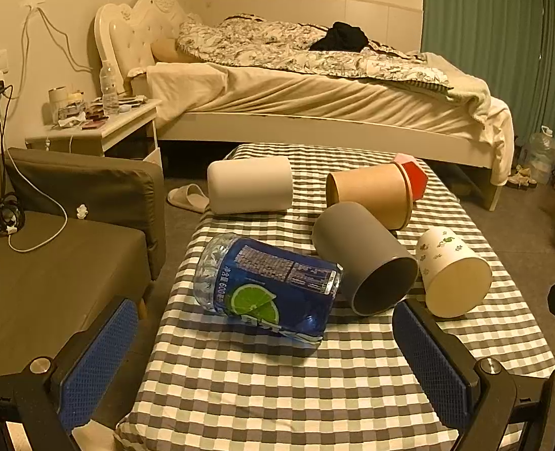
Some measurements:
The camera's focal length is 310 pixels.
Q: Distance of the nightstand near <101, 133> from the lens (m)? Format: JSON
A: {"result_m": 0.827}
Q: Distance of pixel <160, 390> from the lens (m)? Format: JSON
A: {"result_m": 0.197}
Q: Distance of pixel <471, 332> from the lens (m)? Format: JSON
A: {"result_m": 0.249}
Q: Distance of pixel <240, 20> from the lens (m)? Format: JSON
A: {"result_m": 1.759}
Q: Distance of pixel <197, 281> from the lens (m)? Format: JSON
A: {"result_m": 0.238}
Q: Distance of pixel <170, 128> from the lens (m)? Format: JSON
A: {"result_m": 1.337}
